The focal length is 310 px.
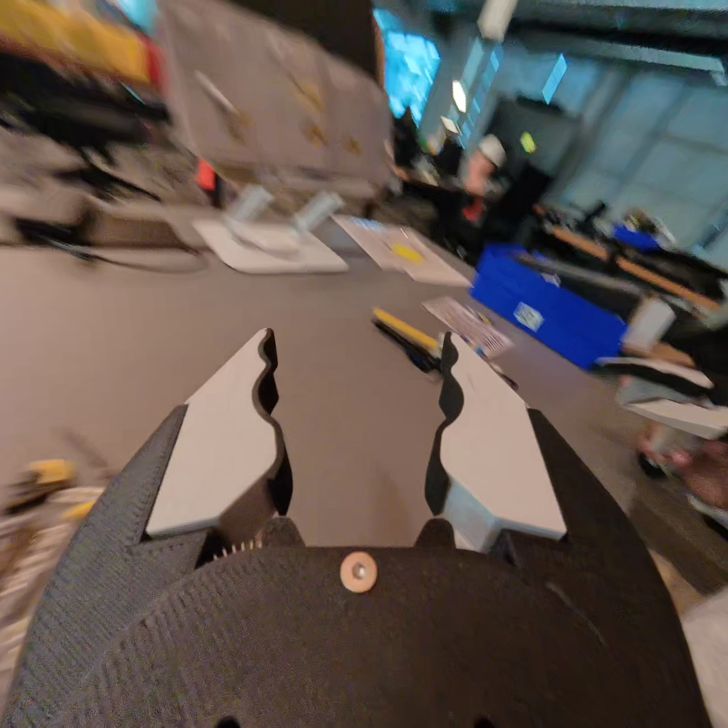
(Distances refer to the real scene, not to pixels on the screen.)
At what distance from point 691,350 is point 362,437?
89.66 inches

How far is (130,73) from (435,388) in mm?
1659

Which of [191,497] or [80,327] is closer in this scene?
[191,497]

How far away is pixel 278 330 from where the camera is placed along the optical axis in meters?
0.37

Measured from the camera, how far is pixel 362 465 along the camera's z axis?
10.54 inches

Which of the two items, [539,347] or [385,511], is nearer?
[385,511]

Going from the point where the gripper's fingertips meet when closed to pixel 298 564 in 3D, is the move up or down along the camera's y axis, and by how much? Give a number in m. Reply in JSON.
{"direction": "down", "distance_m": 0.048}

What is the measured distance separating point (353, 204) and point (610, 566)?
388.9cm

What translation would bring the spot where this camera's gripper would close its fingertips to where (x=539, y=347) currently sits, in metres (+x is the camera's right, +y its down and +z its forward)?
(0.332, -0.017, 0.424)

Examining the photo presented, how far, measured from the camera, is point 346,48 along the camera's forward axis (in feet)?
1.32

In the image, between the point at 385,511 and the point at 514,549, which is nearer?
the point at 514,549

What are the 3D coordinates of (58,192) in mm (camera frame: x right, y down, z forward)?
(-416, -234, 416)

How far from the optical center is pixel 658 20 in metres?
3.53

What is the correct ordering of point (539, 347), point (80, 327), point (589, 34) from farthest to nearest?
point (589, 34) > point (539, 347) > point (80, 327)

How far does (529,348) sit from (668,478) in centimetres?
25.7

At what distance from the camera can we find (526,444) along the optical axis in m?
0.08

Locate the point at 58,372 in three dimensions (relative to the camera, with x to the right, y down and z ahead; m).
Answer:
(-0.246, 0.007, 0.246)

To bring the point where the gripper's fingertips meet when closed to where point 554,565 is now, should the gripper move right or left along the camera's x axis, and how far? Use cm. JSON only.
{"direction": "right", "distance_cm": 3.4}

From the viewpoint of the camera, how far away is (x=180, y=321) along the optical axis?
33.3 cm

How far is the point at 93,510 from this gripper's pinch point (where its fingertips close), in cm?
11.5

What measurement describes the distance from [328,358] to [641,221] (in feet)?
9.14

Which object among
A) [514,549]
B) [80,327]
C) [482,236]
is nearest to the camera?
[514,549]

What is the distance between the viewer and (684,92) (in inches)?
177.79

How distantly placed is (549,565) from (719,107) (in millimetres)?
7584

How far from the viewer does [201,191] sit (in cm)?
263.3

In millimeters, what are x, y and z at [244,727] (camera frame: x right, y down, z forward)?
(-14, 44, 37)

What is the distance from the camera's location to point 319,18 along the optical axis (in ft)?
1.20
